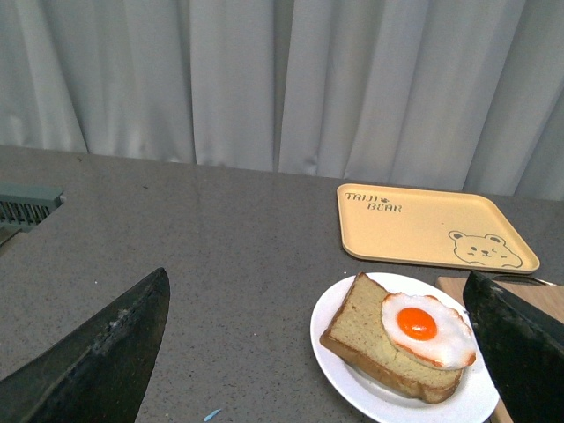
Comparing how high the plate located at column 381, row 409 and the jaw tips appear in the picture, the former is lower.
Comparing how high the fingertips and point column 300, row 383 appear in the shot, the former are higher.
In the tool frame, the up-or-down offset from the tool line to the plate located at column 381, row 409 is 243 millimeters down.
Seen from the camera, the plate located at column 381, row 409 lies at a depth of 317 millimeters.
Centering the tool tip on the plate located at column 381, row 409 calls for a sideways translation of 80 millimeters to the right.
